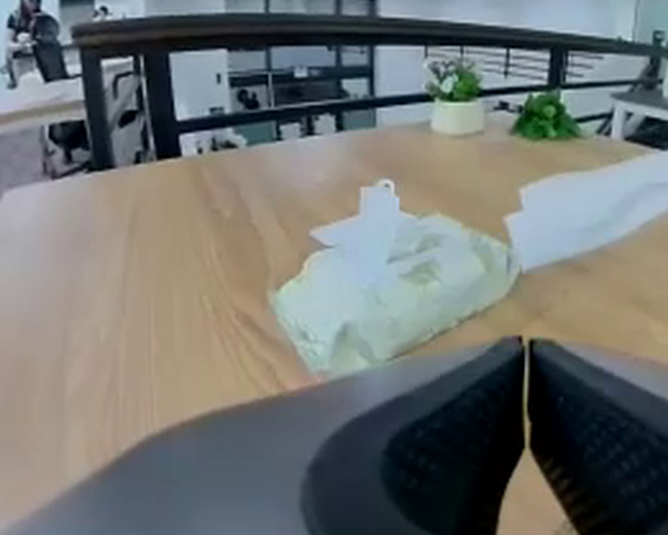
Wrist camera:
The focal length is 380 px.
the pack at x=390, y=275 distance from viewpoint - 28.6 centimeters.
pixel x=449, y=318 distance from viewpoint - 30.2 centimeters.
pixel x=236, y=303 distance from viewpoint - 39.5 centimeters.
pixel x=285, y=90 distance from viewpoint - 647.7 centimeters.
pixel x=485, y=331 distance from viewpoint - 31.1 centimeters.
